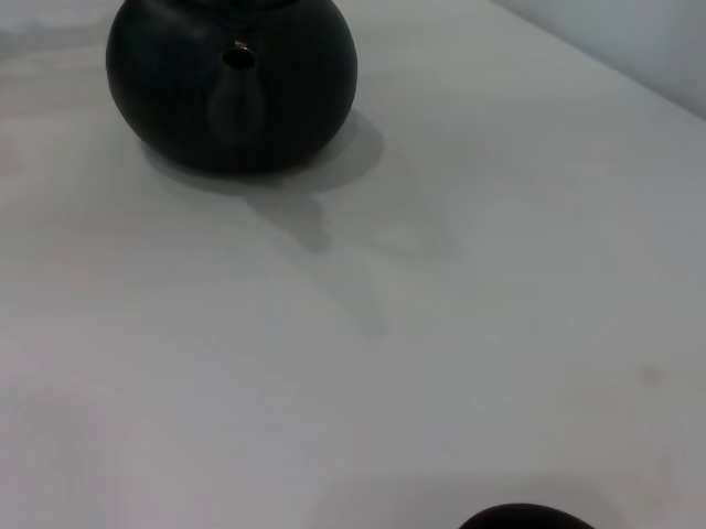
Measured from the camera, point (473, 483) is 21.5 centimeters away.
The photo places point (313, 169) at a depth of 36.3 centimeters.
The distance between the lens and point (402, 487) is 21.2 centimeters.
